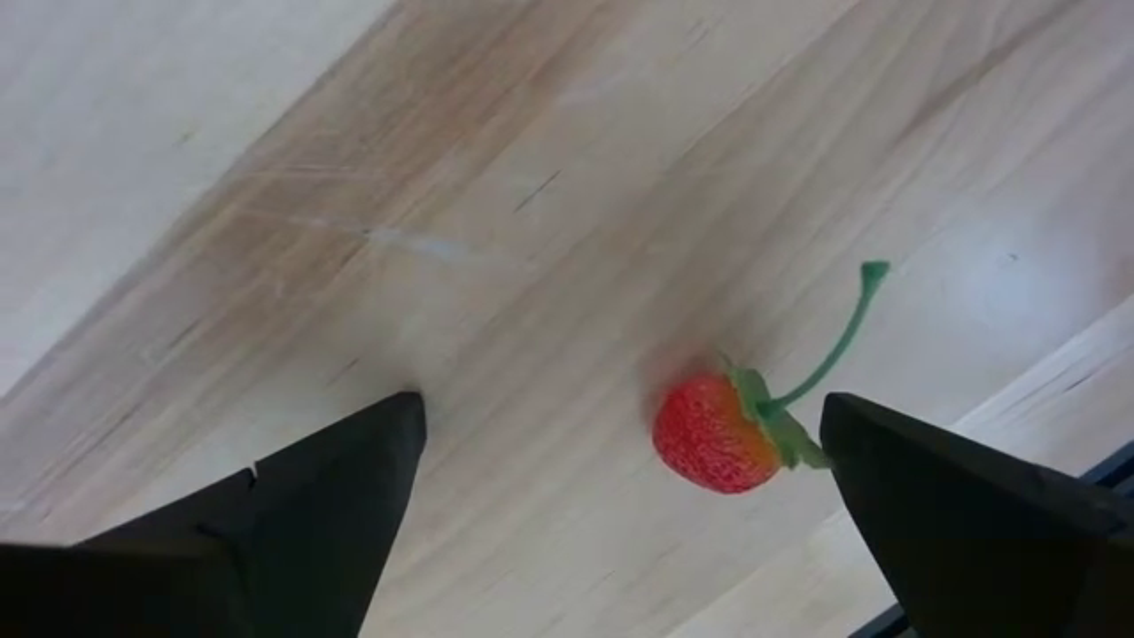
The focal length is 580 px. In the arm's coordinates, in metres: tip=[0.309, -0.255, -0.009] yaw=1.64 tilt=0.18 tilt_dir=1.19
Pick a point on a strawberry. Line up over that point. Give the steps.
Strawberry: pixel (716, 435)
Where the gripper would land: (619, 411)
Gap right in the picture: about 0.015 m
Gap up in the picture: about 0.002 m
Picture right, in the arm's axes = (cos(yaw), sin(yaw)) = (cos(1.64), sin(1.64)) = (-0.069, 0.998)
Picture up, in the arm's axes = (-sin(yaw), cos(yaw)) = (-0.998, -0.069)
Move = gap right * picture right + gap up * picture up = 0.015 * (-0.069, 0.998) + 0.002 * (-0.998, -0.069) = (-0.003, 0.015) m
Goal = tip + move = (0.309, -0.255) + (-0.003, 0.015) = (0.306, -0.240) m
Distance to move = sqrt((-0.003)^2 + 0.015^2) = 0.015 m
Lined up before the move (within 0.02 m)? 0.015 < 0.02, so yes
